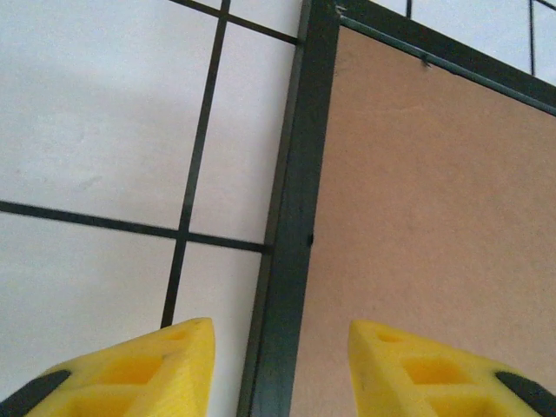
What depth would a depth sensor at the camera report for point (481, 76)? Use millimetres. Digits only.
195
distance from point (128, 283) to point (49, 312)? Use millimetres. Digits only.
25
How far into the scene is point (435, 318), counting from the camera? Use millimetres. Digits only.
165
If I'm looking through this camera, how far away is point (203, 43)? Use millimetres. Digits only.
147
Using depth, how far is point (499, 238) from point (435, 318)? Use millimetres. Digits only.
63
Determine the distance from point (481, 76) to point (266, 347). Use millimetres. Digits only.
189
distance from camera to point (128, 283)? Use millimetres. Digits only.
123
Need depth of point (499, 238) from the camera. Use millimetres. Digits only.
187
